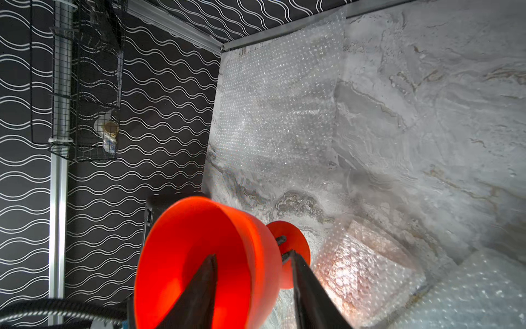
Is the bubble wrap sheet seen at x=369, y=275 left or right of the robot hand? Tell me briefly. Easy: right.
Along the line the hand is pointing, how far ahead of the fingertips does the bubble wrap sheet seen at x=369, y=275 lie? Tell me briefly. The bubble wrap sheet seen at x=369, y=275: 0.111 m.
you need to point at the bubble wrap sheet seen at x=369, y=275 - up or down in your camera picture? Tell me briefly. Nudge it down.
